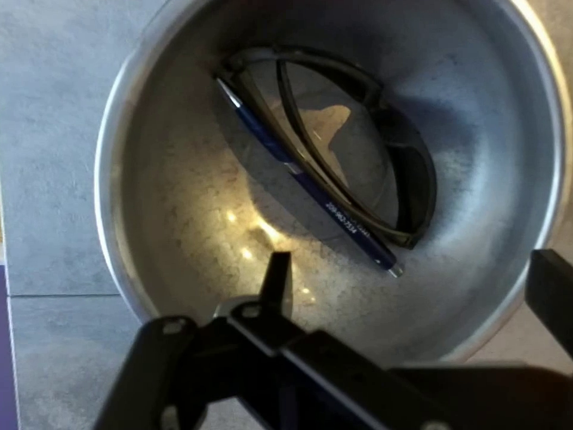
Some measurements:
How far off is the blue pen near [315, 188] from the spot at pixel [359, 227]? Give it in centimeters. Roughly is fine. approx 3 centimeters
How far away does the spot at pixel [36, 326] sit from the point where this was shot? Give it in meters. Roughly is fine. 0.24 meters, roughly.
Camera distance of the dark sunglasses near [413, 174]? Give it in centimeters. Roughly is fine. It's 23 centimeters away.
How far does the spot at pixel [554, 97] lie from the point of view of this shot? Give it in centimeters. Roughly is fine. I'd estimate 18 centimeters.
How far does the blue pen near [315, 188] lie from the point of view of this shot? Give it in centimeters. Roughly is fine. That's 22 centimeters.
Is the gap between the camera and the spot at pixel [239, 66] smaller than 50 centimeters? yes
